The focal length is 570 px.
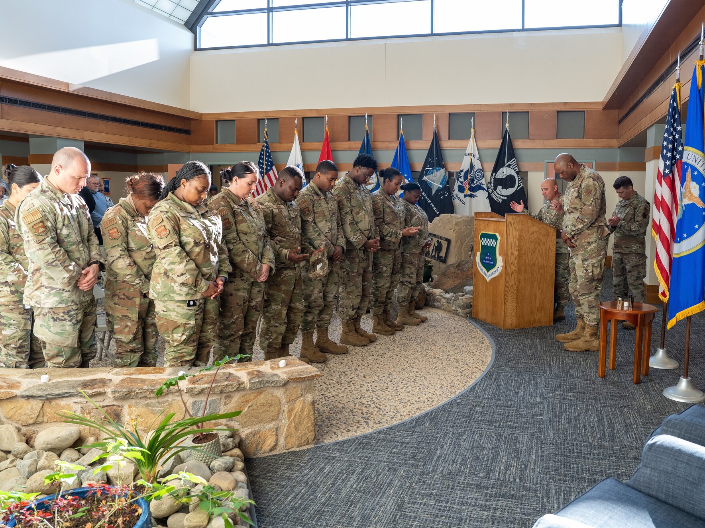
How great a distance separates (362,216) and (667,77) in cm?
386

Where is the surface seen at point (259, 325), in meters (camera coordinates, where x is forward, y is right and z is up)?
(5.84, -0.95, -0.63)

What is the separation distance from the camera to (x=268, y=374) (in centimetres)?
288

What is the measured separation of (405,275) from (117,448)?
14.3 feet

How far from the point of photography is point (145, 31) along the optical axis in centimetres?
1098

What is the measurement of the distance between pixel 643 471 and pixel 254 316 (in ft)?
9.10

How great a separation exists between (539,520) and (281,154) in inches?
429

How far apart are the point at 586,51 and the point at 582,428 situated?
879 cm

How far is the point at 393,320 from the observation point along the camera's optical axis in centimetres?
617

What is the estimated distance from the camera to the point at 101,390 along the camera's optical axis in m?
2.67

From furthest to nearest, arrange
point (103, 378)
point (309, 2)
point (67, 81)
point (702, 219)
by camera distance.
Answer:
point (309, 2)
point (67, 81)
point (702, 219)
point (103, 378)

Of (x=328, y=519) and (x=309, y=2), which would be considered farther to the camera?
(x=309, y=2)

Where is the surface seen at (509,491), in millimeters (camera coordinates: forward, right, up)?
(2510, 697, -1014)

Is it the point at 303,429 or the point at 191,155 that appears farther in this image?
the point at 191,155

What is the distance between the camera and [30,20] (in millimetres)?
8683

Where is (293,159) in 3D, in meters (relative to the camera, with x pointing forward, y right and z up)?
(11.32, -1.17, 2.08)

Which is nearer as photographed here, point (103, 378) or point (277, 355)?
point (103, 378)

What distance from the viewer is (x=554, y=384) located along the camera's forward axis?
158 inches

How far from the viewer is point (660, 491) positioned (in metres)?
1.69

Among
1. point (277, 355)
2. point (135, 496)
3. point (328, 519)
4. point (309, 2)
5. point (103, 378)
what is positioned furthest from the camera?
point (309, 2)

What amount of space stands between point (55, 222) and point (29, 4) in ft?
24.4

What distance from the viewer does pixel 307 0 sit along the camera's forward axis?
1150 cm

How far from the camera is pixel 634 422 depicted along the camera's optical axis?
10.7 ft
